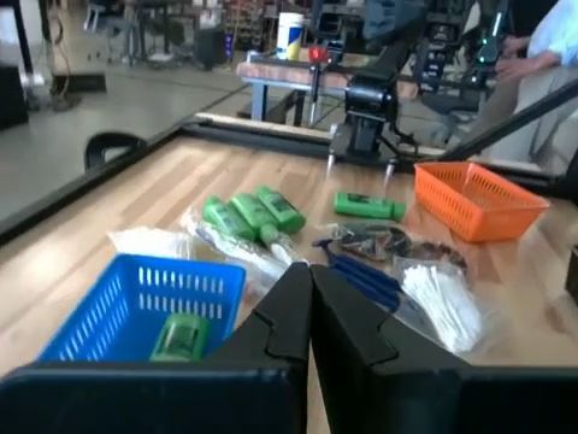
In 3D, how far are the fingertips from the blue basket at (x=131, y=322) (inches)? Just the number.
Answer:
10.7
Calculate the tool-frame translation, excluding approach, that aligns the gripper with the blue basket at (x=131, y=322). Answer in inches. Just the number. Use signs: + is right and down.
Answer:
[-5.2, 5.6]
